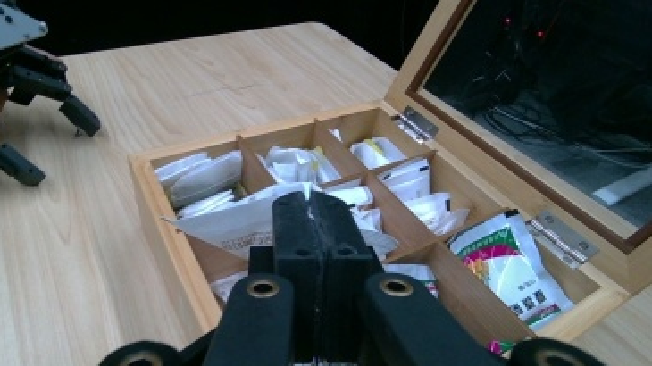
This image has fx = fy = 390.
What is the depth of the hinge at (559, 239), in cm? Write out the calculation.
Real size ~ 1.9 cm
Opposite edges: (551, 250), (569, 228)
Apparent size = sqrt((569 - 551)**2 + (250 - 228)**2) = 28 px
Depth = focal length * real size / apparent size = 390 * 1.9 / 28 = 26.5 cm
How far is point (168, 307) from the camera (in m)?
0.27
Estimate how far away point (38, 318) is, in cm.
25.5
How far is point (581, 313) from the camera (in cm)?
21.1
